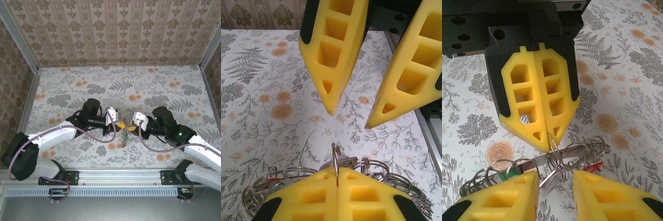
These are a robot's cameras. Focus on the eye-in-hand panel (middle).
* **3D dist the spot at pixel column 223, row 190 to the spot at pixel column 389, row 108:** 10.5 inches.
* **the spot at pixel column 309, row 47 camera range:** 3.4 inches.
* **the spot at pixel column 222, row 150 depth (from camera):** 11.4 inches.
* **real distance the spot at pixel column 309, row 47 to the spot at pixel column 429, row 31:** 2.2 inches.
